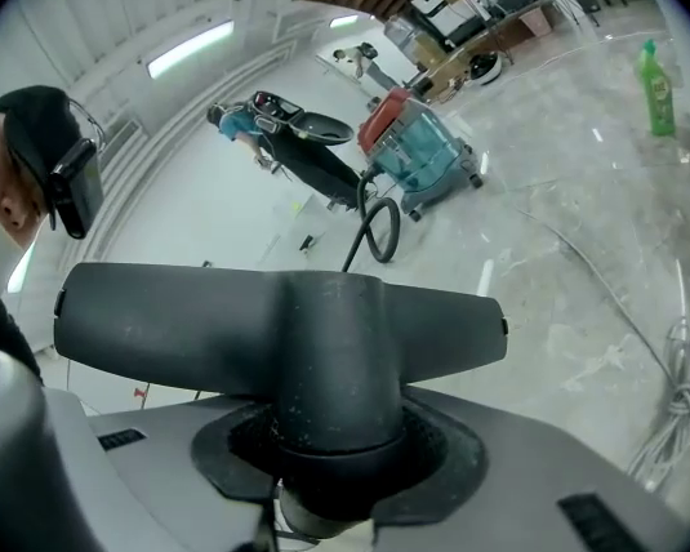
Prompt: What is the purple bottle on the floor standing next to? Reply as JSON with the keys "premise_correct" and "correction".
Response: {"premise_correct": false, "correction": "The bottle on the floor is green, not purple, and it stands on its own on the open floor."}

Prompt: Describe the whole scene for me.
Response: The view shows an indoor room with pale walls, bright strip lights and a shiny, light grey floor, seen through a wide, distorted lens with a dark fitting filling the foreground. A few people are in the room, and near one of them is a wheeled machine with a see-through body and a black hose. Cables lie on the floor on the right, and assorted items are gathered at the far side.

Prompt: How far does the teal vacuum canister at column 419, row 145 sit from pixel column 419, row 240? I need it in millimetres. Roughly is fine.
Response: around 352 mm

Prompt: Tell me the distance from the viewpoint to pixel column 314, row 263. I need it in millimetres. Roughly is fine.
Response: around 2022 mm

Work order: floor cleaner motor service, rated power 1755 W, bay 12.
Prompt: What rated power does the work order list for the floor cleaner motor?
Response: The work order lists a rated power of 1755 W.

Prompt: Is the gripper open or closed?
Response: Can't tell from this view

